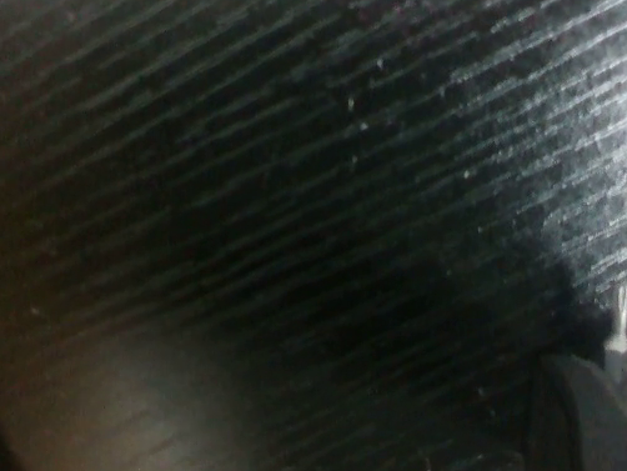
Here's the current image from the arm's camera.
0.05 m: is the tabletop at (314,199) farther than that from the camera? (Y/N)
Y
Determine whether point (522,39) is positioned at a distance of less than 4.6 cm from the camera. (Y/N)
N
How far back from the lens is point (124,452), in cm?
13.1 cm
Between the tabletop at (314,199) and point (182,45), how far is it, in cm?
3.0 cm
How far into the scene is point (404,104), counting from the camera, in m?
0.117 m
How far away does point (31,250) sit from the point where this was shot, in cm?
12.1 cm
